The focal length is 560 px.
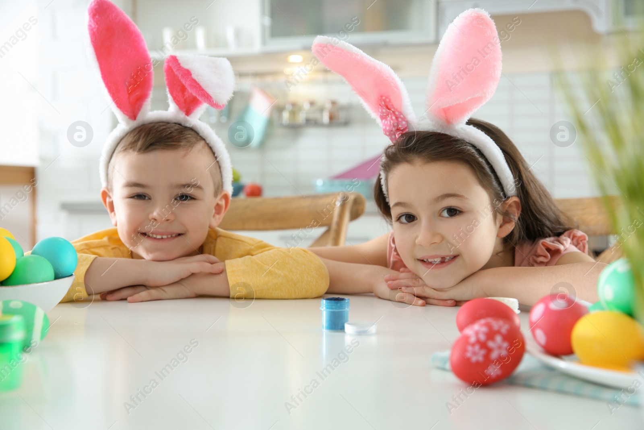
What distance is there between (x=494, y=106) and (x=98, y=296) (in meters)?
2.43

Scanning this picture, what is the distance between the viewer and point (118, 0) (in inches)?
125

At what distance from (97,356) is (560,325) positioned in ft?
1.46

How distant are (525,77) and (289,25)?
127cm

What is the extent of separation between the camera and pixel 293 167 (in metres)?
3.25

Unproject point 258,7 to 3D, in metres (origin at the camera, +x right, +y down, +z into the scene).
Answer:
(-0.35, -1.13, 3.03)

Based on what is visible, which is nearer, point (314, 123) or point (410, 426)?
point (410, 426)

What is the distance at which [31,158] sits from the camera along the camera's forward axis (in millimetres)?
3311

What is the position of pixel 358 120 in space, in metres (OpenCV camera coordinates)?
(0.21, -0.53, 3.13)

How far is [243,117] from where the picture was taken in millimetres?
3252

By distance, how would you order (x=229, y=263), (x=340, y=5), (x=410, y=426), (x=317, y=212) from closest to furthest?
(x=410, y=426) → (x=229, y=263) → (x=317, y=212) → (x=340, y=5)

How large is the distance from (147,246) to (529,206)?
0.79 m

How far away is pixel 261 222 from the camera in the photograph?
5.39 ft

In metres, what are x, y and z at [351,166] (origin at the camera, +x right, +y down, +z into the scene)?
(0.17, -0.27, 3.13)

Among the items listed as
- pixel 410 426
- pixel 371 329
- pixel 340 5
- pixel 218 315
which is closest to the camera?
pixel 410 426

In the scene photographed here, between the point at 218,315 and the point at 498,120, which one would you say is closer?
the point at 218,315

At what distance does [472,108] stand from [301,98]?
7.78 feet

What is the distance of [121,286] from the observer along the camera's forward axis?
1015 mm

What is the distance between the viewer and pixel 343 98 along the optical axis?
124 inches

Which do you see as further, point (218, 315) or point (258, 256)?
point (258, 256)

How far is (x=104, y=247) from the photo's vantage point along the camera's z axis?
46.4 inches

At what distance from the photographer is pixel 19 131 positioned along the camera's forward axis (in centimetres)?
329

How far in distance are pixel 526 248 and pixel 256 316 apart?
652mm
